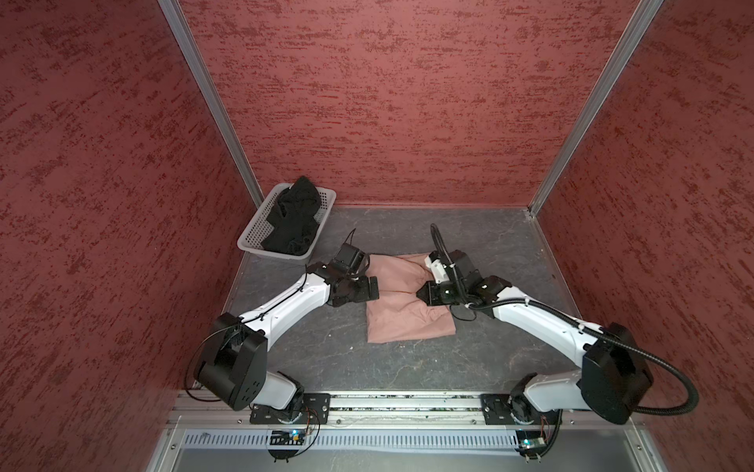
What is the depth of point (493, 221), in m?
1.211
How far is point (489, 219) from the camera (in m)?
1.212
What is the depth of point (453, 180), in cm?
116.6
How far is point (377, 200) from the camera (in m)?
1.250
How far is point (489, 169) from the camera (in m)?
1.118
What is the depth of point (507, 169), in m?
1.115
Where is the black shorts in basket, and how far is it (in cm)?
(300, 201), 113.0 cm
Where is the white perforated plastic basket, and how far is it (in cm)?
(326, 196), 116.7 cm
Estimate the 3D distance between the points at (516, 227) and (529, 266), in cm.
19.8
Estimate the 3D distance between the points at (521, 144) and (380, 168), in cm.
52.5
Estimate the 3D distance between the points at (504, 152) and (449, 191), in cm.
25.6
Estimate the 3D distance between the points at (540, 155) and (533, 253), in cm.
37.4
